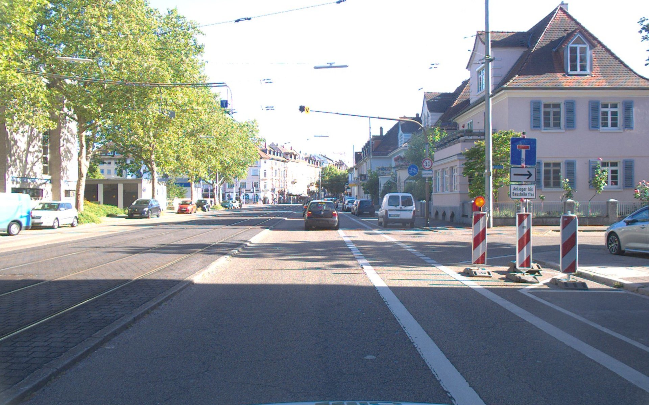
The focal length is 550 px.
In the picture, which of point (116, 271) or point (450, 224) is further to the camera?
point (450, 224)

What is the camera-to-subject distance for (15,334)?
573 cm

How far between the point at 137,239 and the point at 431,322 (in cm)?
1479

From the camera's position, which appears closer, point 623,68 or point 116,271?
point 116,271

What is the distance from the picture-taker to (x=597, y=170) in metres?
29.7

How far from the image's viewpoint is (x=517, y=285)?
32.5 feet

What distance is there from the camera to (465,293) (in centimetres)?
898

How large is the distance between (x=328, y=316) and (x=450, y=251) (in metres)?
9.21

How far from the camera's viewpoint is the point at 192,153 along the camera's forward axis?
66889 millimetres

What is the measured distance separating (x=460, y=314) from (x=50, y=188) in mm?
41556

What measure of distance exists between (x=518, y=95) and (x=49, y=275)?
25740mm

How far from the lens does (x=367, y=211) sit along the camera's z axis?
1892 inches

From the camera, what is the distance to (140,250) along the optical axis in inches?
594

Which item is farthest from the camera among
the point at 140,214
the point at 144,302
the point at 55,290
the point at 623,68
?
the point at 140,214

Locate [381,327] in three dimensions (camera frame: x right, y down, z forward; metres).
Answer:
(0.62, 1.48, 6.61)

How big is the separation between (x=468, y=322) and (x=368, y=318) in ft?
4.17

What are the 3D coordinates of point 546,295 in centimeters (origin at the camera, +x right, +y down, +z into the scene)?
(358, 151, 900)

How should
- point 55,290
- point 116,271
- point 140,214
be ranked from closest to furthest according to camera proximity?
1. point 55,290
2. point 116,271
3. point 140,214

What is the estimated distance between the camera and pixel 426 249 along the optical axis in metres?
16.3

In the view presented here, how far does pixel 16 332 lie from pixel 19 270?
560cm

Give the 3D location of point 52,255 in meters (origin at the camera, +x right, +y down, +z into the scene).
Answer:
(-6.89, 1.33, 13.57)

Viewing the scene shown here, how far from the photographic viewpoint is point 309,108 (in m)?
27.3
